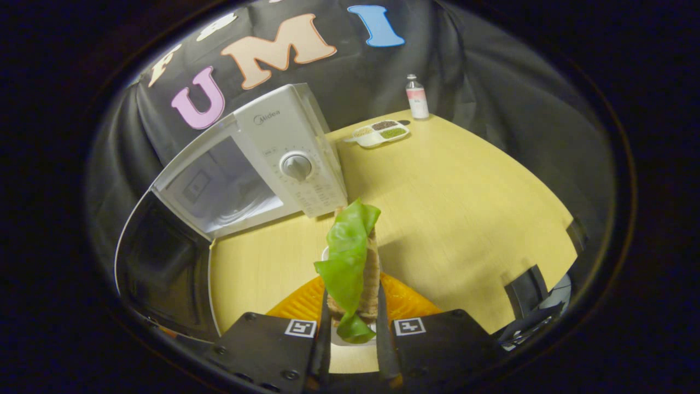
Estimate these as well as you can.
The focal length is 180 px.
The microwave seen at 257,158 has a depth from the camera of 9 inches.
The camera depth at the divided dish seen at 380,133 is 20 inches.
The camera depth at the small bottle seen at 418,98 is 18 inches.
In the real scene, the control dial seen at 296,165 and pixel 447,186 are separated by 11 inches, point to point.
